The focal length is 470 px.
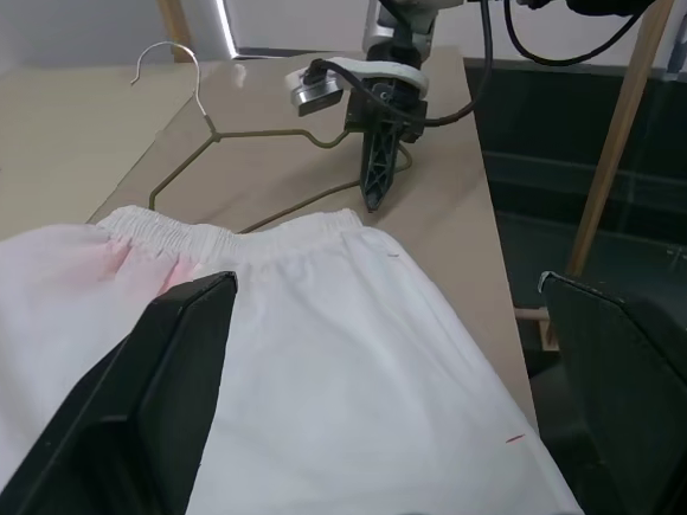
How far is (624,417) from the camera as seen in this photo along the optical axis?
0.076 m

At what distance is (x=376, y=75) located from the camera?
0.389 m

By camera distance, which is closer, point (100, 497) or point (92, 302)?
point (100, 497)

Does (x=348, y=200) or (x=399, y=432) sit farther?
(x=348, y=200)

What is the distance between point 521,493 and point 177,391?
224mm

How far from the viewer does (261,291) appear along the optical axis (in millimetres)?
361

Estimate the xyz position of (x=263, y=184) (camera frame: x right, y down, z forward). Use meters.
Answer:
(-0.083, -0.076, 0.486)

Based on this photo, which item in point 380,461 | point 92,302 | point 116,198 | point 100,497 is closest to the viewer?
point 100,497

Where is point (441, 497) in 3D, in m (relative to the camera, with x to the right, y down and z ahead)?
(0.050, 0.124, 0.238)

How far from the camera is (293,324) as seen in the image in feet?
1.095

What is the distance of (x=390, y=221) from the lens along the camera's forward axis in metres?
0.413

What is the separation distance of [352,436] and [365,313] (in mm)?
92

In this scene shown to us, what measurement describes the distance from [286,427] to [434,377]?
95 mm

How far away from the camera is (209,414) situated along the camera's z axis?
0.085 metres

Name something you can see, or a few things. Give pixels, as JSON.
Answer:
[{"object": "hanger", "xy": [261, 132]}]

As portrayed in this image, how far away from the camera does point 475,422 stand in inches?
10.43

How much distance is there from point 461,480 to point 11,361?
31.6 cm

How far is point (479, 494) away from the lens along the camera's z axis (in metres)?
0.236
